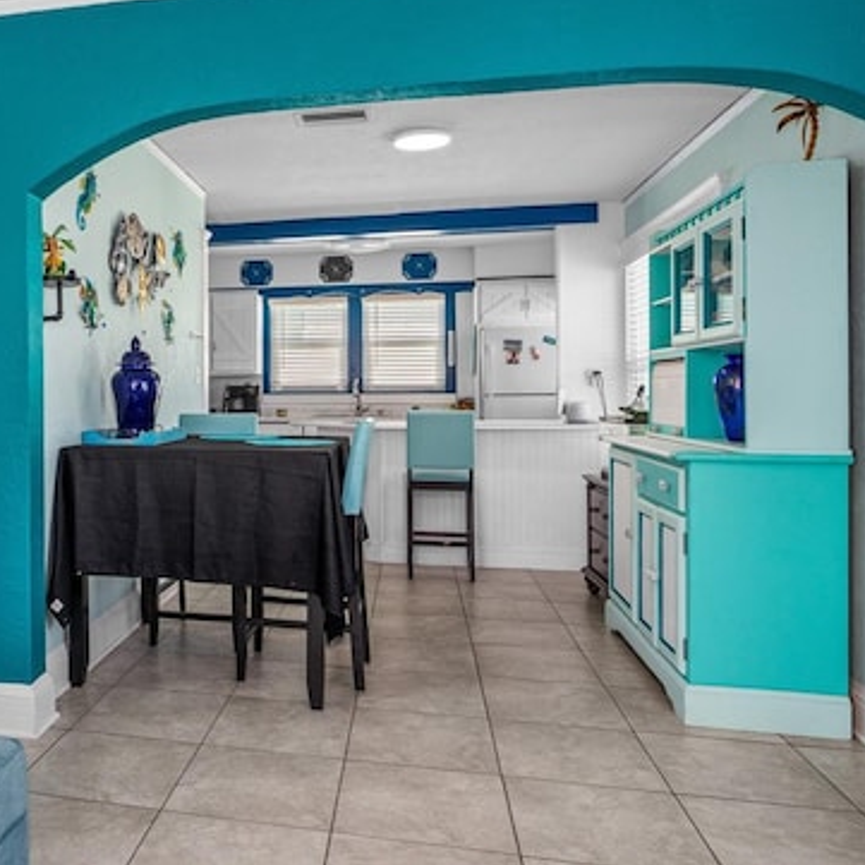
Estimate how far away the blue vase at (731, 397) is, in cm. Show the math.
Edges: (727, 354), (730, 442)
Actual size ≈ 34.5 cm
Size in the image = √((730 - 727)² + (442 - 354)²) = 88 px
Focal length ≈ 720 px
Depth = focal length × actual size / size in the image = 720 × 34.5 / 88 = 282.3 cm
